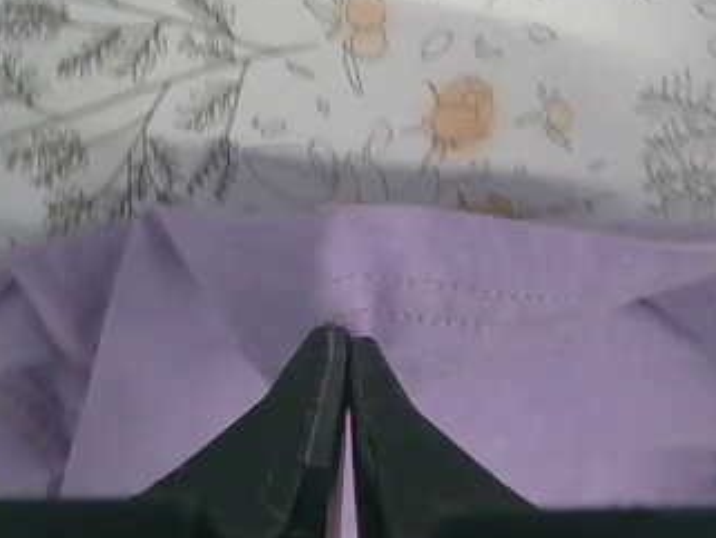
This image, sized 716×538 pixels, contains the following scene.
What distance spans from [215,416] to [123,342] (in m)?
0.030

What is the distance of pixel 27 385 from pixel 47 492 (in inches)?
1.19

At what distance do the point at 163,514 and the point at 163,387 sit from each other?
0.183 meters

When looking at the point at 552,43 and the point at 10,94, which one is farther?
the point at 552,43

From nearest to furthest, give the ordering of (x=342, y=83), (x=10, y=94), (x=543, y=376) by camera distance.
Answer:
1. (x=10, y=94)
2. (x=342, y=83)
3. (x=543, y=376)

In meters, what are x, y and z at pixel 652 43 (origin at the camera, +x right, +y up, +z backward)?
(0.084, 0.064, -0.247)

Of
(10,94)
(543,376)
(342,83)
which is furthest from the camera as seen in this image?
(543,376)

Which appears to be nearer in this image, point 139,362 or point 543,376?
point 139,362

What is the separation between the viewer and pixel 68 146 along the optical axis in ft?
0.675

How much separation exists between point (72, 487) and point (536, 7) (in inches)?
6.73

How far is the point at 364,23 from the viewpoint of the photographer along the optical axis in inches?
8.65

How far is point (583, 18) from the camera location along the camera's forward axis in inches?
9.37

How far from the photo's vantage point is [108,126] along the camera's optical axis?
208 mm

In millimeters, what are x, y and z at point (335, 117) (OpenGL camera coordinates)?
(-6, 39, -224)

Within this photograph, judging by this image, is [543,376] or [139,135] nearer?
[139,135]

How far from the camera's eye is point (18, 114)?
0.201 metres

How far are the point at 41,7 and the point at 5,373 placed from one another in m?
0.085

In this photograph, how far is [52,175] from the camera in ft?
0.678

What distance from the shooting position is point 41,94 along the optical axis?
0.659 ft

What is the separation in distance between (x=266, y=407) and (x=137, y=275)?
0.347ft

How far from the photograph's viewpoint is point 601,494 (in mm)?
281

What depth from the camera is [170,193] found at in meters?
0.217

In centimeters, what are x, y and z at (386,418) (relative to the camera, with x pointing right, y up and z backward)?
(0.3, -1.7, -10.2)
